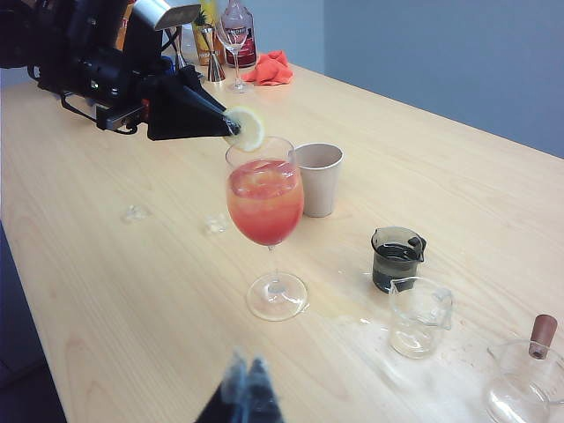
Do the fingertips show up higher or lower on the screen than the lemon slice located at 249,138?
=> lower
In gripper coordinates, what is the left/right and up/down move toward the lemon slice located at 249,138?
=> left: 34 millimetres, down: 63 millimetres
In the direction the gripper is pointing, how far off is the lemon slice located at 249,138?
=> about 305 millimetres
